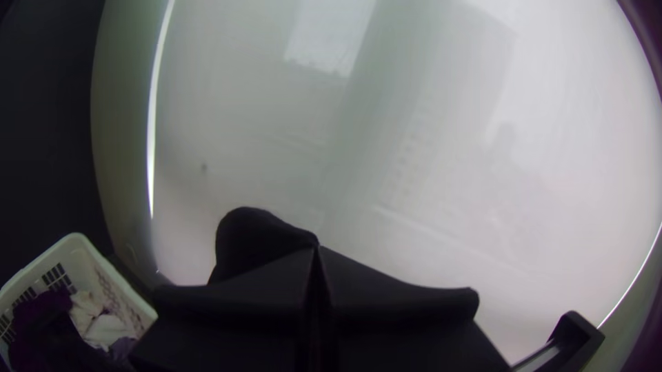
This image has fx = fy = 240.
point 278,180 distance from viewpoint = 0.43 m
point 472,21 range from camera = 0.22 m
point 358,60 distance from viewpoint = 0.31 m
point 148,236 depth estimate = 0.70 m
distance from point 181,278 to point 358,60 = 0.83 m
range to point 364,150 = 0.36 m
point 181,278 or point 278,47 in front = Point 278,47
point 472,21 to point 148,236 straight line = 1.05 m
